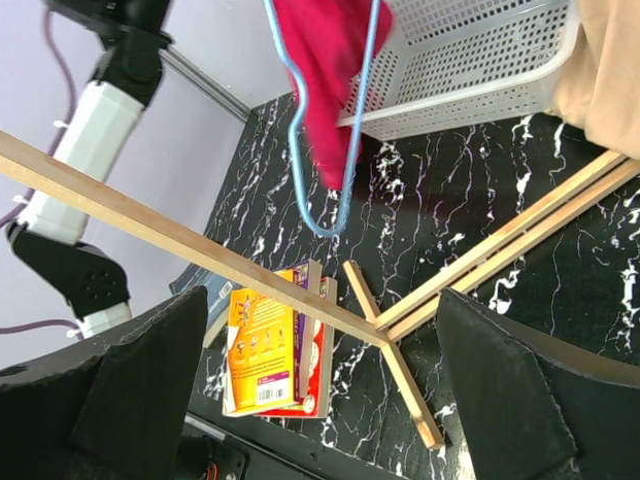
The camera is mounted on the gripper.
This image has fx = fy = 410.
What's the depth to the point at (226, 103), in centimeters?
105 centimeters.
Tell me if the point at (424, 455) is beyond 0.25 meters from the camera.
Yes.
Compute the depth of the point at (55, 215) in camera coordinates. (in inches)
16 inches.
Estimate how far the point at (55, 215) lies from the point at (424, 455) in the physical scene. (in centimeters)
47 centimeters.
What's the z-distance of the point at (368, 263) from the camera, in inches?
24 inches.
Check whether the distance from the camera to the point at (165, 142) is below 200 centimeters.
Yes.
